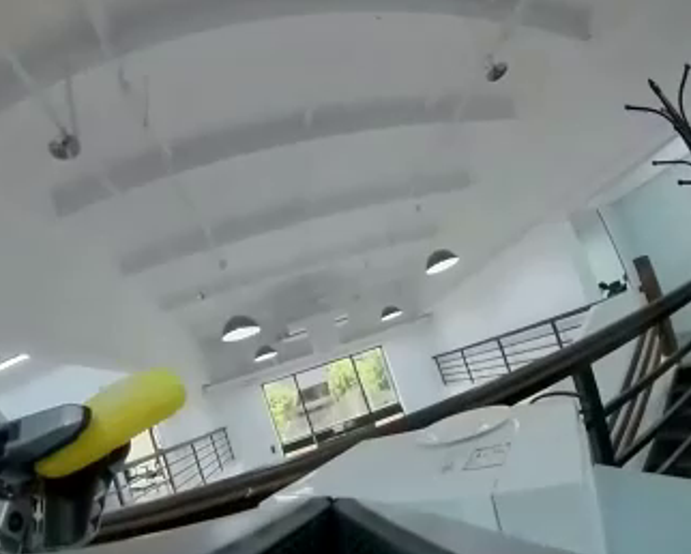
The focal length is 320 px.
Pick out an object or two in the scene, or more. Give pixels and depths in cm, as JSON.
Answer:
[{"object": "cob", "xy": [116, 413], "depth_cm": 22.6}, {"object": "plate", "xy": [479, 430], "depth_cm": 41.0}]

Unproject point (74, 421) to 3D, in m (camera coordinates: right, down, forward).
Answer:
(-0.217, 0.107, 0.195)

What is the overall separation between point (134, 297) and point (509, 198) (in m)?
5.972

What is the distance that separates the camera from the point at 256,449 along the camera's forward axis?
6.052 meters

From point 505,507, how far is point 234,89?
10.426 ft

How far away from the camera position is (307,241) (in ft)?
17.159

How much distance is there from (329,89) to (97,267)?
11.561 feet

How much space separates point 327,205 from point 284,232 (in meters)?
0.744

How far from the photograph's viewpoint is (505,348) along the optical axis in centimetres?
539.2

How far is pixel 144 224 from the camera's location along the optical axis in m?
3.562

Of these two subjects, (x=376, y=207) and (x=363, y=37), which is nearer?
(x=363, y=37)

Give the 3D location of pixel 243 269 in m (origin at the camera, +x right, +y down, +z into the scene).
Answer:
(-1.675, -0.147, 5.248)

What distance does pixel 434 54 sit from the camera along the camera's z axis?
2.875 metres

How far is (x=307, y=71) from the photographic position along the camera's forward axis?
2701mm

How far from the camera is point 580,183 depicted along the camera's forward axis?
3539 mm

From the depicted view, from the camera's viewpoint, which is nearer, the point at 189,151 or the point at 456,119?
the point at 189,151

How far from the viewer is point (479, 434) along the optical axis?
399 millimetres

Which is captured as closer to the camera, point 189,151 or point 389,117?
point 189,151
